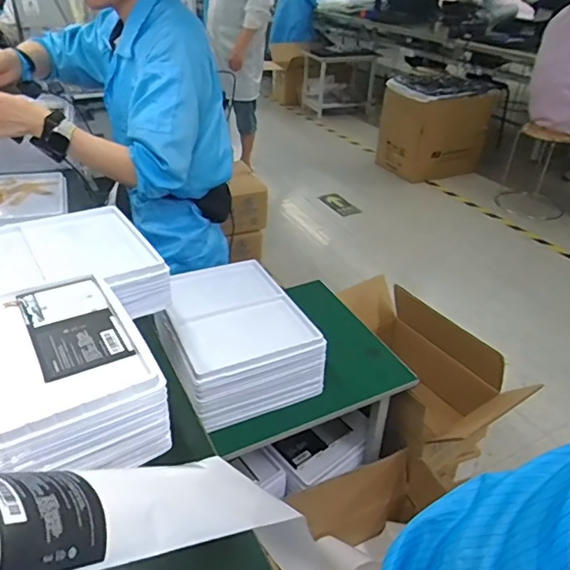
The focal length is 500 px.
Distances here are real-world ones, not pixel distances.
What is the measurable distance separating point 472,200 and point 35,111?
232.8cm

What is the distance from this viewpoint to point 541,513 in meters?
0.265

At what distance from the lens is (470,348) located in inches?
46.08

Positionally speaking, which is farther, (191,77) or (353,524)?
(353,524)

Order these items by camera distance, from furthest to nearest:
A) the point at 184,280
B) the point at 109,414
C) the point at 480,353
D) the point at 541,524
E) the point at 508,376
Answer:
the point at 508,376, the point at 480,353, the point at 184,280, the point at 109,414, the point at 541,524

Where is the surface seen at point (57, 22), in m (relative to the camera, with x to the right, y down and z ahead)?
(-0.732, -0.844, 1.598)

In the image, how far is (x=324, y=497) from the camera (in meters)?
1.024

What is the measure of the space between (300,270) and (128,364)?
1487 millimetres

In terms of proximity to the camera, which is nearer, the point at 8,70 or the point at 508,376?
the point at 8,70

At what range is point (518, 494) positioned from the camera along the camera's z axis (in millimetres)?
299

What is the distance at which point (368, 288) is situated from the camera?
1380 mm

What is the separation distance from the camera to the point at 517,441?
4.682ft

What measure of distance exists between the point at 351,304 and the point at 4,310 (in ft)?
3.192

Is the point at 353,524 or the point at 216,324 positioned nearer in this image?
the point at 216,324

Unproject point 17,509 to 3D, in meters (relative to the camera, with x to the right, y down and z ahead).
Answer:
(-0.147, 0.123, 0.272)

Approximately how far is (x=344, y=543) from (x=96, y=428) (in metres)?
0.741

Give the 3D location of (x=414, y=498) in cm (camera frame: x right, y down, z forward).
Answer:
(29.3, 48.3, 112.4)

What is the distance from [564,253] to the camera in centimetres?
242.2

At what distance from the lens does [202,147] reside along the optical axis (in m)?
1.043

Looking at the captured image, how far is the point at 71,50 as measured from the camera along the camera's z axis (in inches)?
45.69

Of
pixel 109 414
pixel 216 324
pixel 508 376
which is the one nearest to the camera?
pixel 109 414

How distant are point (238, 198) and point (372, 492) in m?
1.014

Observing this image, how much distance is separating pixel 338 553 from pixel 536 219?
86.56 inches
